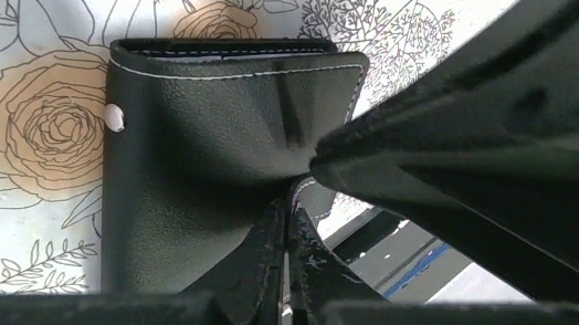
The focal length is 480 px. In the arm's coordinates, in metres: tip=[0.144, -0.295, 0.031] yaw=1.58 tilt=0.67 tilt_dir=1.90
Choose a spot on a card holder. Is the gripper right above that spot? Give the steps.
Card holder: pixel (232, 104)
Spot straight below the gripper: (247, 179)
Offset right in the image ~ -0.013 m
Offset up in the image ~ 0.044 m
Image right, in the arm's axes = (cos(yaw), sin(yaw)) = (cos(1.58), sin(1.58)) = (-0.009, 1.000)
Image up, in the arm's axes = (-sin(yaw), cos(yaw)) = (-1.000, -0.009)
Move = offset right * image right + offset up * image up = -0.013 * (-0.009, 1.000) + 0.044 * (-1.000, -0.009) = (-0.044, -0.013) m
Target = tip + move = (0.144, -0.295) + (-0.044, -0.013) = (0.100, -0.308) m
Length of the move = sqrt((-0.044)**2 + (-0.013)**2) = 0.046 m
Lined up (within 0.02 m)? 0.046 >= 0.02, so no
